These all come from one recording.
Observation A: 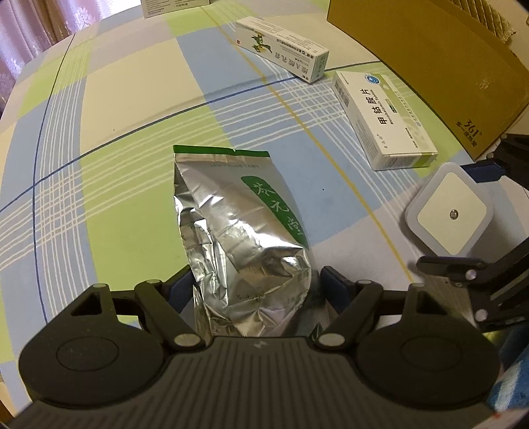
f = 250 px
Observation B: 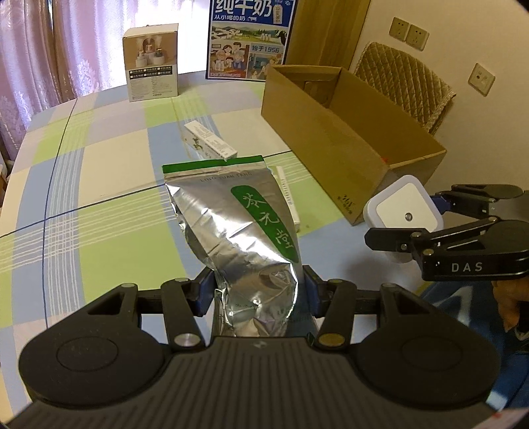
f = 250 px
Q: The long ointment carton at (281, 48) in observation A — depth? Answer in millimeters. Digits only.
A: 234
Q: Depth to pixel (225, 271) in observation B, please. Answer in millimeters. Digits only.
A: 123
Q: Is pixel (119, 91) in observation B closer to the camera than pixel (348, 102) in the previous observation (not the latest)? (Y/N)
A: N
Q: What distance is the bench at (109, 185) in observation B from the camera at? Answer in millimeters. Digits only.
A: 363
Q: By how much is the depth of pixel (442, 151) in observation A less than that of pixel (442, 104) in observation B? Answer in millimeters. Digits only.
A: 378
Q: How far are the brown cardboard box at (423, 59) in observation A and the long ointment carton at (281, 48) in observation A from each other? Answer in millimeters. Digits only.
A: 181
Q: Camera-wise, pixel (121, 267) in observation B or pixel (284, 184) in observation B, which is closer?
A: pixel (121, 267) in observation B
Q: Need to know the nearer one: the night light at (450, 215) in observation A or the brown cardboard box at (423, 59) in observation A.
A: night light
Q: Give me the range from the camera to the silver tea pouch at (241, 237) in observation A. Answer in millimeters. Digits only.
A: 124
